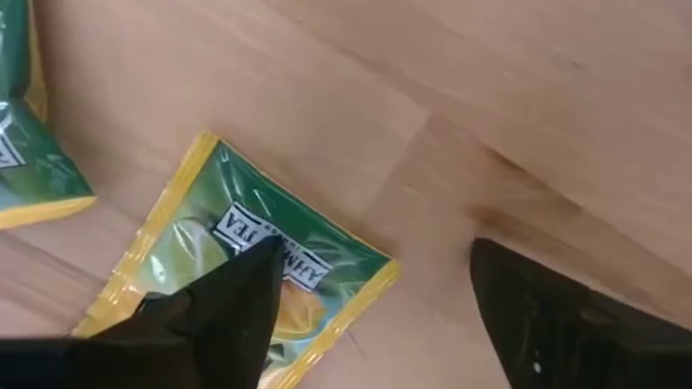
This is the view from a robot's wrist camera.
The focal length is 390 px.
From where the camera sits, does the surface at (9, 211) lie nearer than the surface at (301, 375)? Reply YES or NO.
YES.
Not the pixel distance, the real one: how far is the surface at (490, 83) from the surface at (143, 132)?
3.3 inches.
How far away from the viewer does the surface at (490, 83) sit?
3.6 inches.
Distance of the surface at (542, 3) from the lens?
3.3 inches.
What is the distance between the camera and the surface at (469, 222)?
4.1 inches.
At what distance from the camera does the surface at (143, 132) appear?
3.8 inches.
does the camera sit more than 3.5 inches from the surface at (80, 322)
Reply YES or NO.
YES.
What's the length of the vector from the surface at (469, 222) to the surface at (9, 211)?
4.4 inches.
